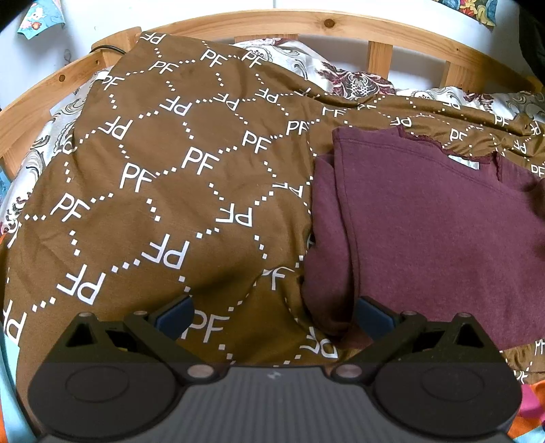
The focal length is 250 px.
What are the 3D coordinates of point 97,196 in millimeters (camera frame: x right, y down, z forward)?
(-152, -33, 175)

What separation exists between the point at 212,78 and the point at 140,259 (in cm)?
25.0

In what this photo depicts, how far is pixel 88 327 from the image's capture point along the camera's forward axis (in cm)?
7.3

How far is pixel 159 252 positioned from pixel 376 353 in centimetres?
16.6

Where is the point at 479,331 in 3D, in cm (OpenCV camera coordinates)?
(7.8, 3.6, 6.7)

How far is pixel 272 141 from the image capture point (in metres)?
0.29

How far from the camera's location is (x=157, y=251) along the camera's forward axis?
17.8 cm

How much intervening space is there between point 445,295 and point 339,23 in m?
0.47

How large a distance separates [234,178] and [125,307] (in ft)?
0.53

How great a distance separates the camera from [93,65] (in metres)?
0.31

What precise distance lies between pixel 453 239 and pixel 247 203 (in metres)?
0.23

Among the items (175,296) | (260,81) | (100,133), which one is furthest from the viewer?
(260,81)

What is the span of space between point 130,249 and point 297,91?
1.066 feet

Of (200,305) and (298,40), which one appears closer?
(200,305)

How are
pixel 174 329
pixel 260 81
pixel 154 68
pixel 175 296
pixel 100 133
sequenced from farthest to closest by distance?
pixel 260 81 > pixel 154 68 > pixel 100 133 > pixel 175 296 > pixel 174 329

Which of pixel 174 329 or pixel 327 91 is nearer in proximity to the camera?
pixel 174 329

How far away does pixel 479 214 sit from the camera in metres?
0.24

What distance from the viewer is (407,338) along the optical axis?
7.4 cm

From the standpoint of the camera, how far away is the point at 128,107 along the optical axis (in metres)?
0.21

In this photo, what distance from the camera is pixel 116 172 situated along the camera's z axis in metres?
0.19

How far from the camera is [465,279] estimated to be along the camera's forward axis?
0.20 m

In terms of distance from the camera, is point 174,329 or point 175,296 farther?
point 175,296

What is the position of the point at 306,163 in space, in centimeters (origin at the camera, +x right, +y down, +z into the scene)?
(3.6, -8.3, 28.1)
